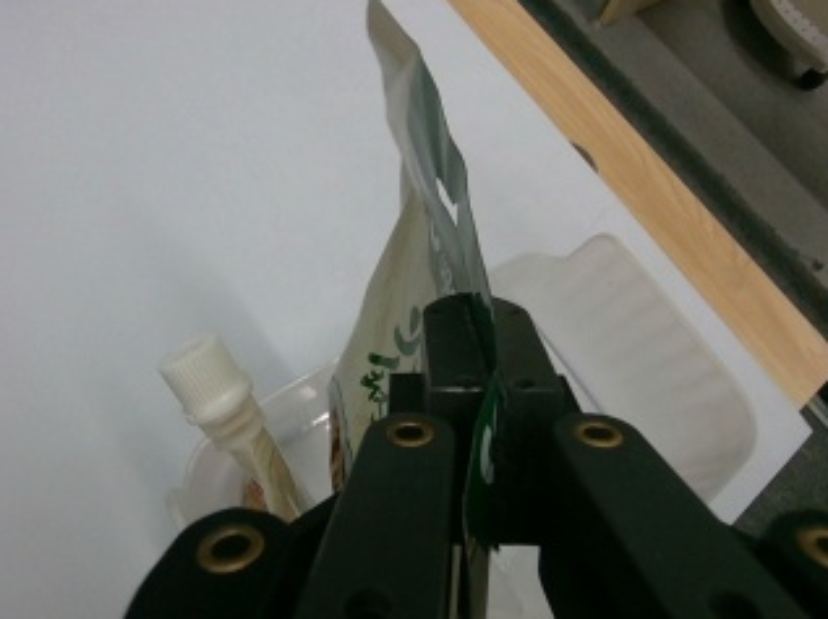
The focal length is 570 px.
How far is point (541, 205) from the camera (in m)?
0.40
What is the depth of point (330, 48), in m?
0.42
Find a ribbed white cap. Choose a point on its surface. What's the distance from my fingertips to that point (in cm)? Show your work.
Where the fingertips would meet: at (466, 338), depth ≈ 11.2 cm
Ribbed white cap: at (205, 377), depth ≈ 14.0 cm
Ahead = object depth − fingertip depth = 14.0 − 11.2 = 2.8 cm
Right of the fingertips ≈ -6.2 cm
Down from the fingertips ≈ 1.1 cm
Straight-line distance = √(ahead² + right² + down²) = √(2.8² + (-6.2)² + 1.1²) = 6.9 cm
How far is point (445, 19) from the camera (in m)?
0.46
